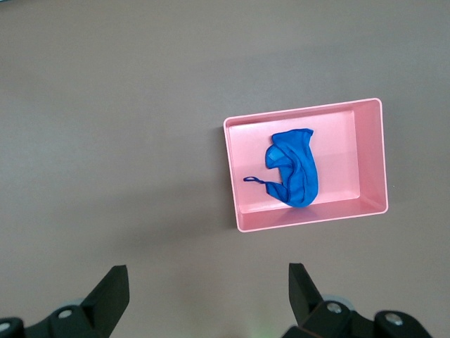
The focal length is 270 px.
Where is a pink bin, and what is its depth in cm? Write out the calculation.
Pixel: (347, 142)
Opposite edges: (231, 175), (384, 155)
Apparent span = √((384 − 231)² + (175 − 155)²) = 154 px
True span ≈ 33.3 cm
Depth = focal length × true span ÷ apparent span = 270 × 33.3 ÷ 154 = 58.4 cm
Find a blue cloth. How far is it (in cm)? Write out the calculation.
Pixel: (290, 154)
Opposite edges: (274, 197), (311, 130)
Apparent span = √((311 − 274)² + (197 − 130)²) = 77 px
True span ≈ 18.0 cm
Depth = focal length × true span ÷ apparent span = 270 × 18.0 ÷ 77 = 63.1 cm
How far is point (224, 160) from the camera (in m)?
0.66
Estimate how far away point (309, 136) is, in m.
0.63
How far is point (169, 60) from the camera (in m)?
0.63
